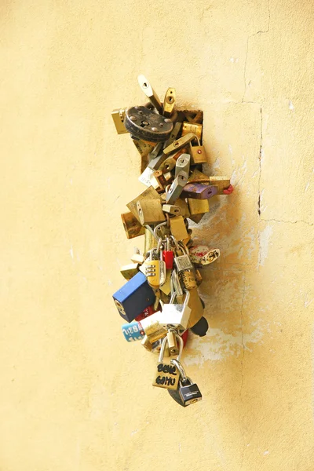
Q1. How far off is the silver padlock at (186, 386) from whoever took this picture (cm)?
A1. 111.0

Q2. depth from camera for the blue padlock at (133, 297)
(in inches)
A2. 46.8

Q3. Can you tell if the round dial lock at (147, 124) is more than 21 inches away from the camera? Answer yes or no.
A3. Yes.

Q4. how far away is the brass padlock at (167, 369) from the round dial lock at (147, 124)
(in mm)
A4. 342

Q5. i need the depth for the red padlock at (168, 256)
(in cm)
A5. 115.0

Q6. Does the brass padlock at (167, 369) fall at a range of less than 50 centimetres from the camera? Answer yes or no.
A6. No.

